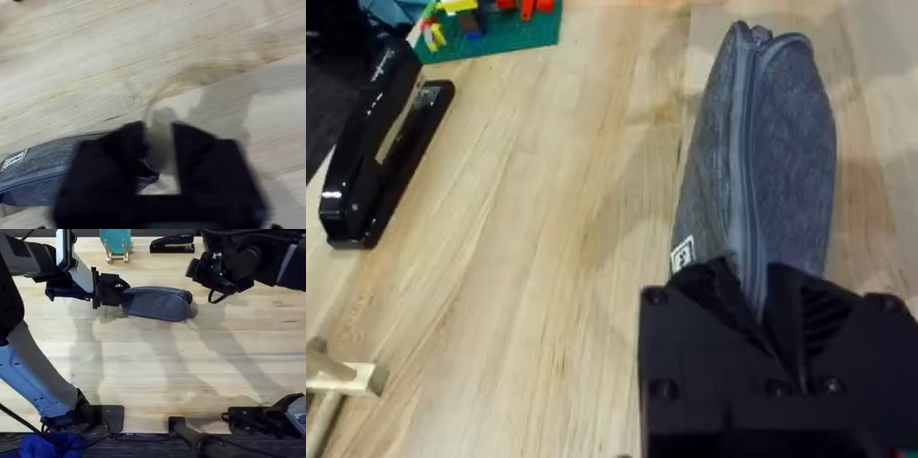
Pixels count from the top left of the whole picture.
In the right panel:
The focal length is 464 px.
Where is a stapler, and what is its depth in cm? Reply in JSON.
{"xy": [376, 161], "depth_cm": 35.5}
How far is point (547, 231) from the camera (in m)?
0.326
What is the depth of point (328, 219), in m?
0.326
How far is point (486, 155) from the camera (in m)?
0.383
